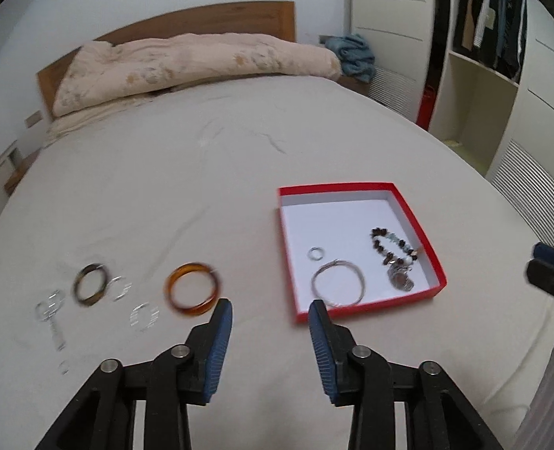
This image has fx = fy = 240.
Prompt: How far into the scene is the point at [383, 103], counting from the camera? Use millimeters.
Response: 1469 mm

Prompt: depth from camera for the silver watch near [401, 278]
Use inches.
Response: 11.4 in

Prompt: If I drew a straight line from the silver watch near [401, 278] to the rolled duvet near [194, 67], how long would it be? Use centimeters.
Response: 123.3 cm

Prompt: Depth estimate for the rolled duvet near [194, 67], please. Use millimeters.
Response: 964 mm

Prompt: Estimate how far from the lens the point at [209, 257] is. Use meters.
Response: 0.333 m

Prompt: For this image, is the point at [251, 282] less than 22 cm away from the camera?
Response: No

